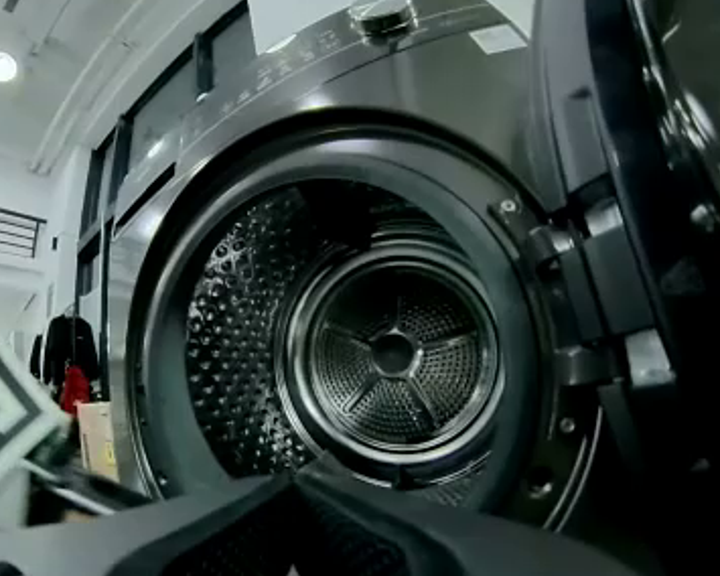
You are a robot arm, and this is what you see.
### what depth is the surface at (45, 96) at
About 2574 mm from the camera.

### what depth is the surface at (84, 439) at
About 900 mm from the camera.

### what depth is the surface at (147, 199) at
About 353 mm from the camera.

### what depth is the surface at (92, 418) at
About 922 mm from the camera.

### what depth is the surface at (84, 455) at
About 890 mm from the camera.

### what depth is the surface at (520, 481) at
About 170 mm from the camera.

